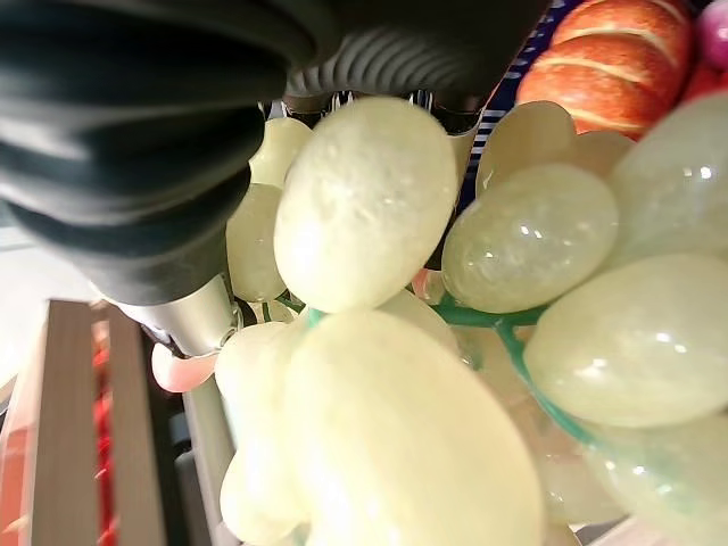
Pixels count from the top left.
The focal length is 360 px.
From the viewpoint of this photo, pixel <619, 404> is 0.065 meters away.
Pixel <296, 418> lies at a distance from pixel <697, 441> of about 0.068 meters.
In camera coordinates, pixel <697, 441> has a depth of 0.061 meters.
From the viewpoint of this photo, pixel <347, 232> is 0.062 meters away.
